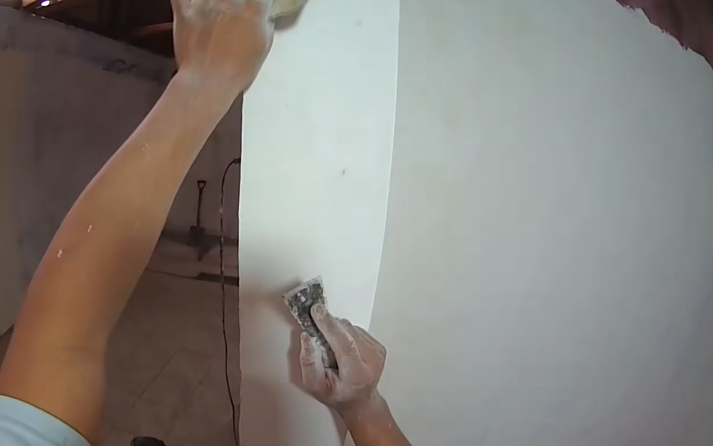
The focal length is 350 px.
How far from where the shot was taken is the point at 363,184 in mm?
364

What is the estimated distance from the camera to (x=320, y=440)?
45.9 cm

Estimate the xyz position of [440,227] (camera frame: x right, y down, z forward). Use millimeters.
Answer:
(165, 8, 671)

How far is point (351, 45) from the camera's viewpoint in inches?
12.76

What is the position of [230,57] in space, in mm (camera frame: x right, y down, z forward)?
(-105, -146, 268)

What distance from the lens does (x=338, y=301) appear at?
0.39 metres

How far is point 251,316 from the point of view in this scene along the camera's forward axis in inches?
15.62

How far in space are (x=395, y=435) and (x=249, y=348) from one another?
216 mm

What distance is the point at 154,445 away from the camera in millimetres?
699

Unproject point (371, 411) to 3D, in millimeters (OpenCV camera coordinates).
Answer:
(27, 222, 376)

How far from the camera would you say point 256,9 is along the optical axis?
0.26 m

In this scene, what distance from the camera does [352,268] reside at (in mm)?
383

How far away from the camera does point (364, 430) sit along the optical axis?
361 mm
